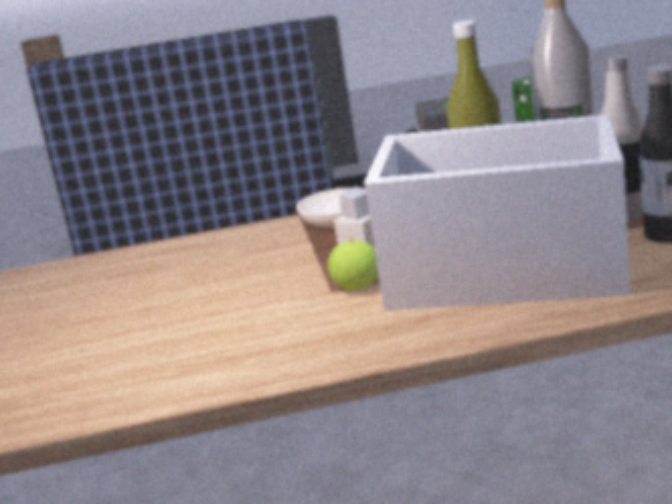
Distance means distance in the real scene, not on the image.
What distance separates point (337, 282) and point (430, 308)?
0.138 meters

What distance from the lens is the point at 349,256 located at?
1225 mm

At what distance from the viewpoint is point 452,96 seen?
133.0 centimetres

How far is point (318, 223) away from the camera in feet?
4.809

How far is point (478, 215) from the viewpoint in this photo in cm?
111.5

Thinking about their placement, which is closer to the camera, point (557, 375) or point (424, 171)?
point (424, 171)

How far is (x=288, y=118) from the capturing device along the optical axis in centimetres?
263.8

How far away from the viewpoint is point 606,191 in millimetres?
1076

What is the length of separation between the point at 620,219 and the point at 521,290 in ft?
0.482

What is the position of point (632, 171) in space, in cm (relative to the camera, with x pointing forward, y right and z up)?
(130.6, 41.8, 11.4)

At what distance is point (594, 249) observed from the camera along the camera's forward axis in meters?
1.107

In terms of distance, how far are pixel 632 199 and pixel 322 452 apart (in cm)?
116.6

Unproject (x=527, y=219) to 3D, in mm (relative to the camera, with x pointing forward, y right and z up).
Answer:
(1106, 227, 39)

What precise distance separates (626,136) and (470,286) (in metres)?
0.340

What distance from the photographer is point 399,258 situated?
1.155 m
